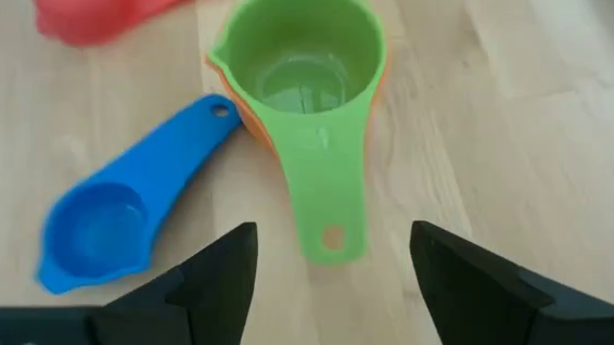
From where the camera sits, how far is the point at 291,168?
15.0 cm

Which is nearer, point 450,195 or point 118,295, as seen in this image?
point 118,295

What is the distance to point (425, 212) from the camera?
201 millimetres

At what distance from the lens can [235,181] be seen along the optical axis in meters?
0.204

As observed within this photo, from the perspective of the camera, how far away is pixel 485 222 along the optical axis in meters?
0.199

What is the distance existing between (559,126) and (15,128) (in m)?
0.337

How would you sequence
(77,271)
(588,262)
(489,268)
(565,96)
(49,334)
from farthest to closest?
(565,96), (588,262), (77,271), (489,268), (49,334)

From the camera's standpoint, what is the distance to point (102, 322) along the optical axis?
36 millimetres

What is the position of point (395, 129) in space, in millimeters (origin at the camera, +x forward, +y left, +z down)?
(218, -54, -26)

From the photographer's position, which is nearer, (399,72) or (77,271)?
(77,271)

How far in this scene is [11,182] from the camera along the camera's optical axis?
0.656 ft

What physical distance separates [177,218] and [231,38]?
101mm

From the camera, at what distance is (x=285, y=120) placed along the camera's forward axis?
0.153m

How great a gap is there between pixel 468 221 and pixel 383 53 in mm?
105

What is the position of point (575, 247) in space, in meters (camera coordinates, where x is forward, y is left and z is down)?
(0.195, -0.148, 0.042)

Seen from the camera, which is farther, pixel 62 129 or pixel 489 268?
pixel 62 129

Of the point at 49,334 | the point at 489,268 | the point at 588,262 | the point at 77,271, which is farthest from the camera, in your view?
the point at 588,262

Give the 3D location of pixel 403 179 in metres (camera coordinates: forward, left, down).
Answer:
(0.207, -0.056, 0.004)

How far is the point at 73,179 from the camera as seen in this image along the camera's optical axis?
202mm

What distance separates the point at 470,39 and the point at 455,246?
20.6cm

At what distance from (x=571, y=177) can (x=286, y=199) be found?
16.8 cm

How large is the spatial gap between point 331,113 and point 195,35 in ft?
0.451

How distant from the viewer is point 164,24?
24.1 centimetres
